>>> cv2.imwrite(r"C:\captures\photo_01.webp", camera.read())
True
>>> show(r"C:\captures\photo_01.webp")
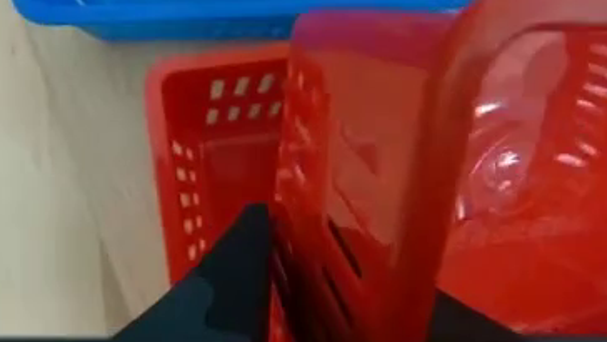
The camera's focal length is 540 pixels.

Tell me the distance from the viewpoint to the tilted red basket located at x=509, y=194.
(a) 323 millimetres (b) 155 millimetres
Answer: (b)
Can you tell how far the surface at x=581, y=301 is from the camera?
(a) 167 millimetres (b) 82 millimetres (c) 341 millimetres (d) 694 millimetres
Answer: (a)
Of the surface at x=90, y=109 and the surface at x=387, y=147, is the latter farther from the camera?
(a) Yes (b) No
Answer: (b)
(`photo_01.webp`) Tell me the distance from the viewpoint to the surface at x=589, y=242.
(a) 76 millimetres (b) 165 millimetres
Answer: (b)
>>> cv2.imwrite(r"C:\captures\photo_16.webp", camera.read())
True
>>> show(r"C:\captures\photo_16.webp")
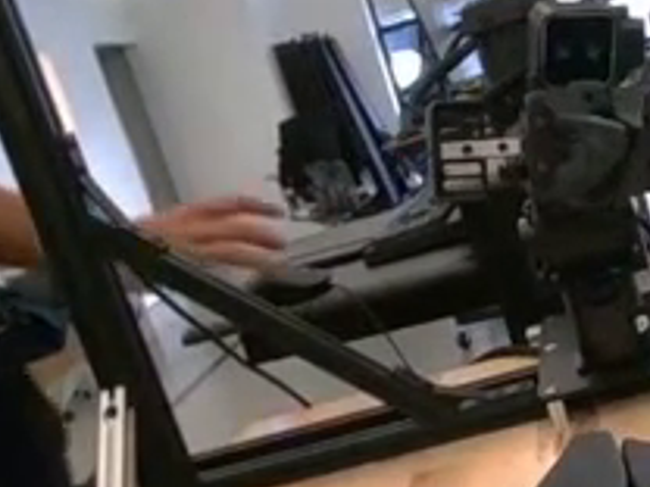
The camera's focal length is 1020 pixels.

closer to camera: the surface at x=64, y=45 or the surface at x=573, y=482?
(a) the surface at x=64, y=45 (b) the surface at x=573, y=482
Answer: (b)
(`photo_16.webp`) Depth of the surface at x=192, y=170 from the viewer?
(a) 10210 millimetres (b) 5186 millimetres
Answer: (b)
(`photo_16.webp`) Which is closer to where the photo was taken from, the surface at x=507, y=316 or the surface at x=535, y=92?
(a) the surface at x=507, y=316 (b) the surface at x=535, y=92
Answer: (b)
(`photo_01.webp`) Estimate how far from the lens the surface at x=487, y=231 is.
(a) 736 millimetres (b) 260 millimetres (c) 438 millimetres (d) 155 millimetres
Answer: (d)
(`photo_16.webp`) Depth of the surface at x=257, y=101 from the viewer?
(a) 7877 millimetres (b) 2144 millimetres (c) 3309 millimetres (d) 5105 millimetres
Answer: (d)
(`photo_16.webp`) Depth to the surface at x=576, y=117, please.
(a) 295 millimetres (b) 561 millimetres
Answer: (b)
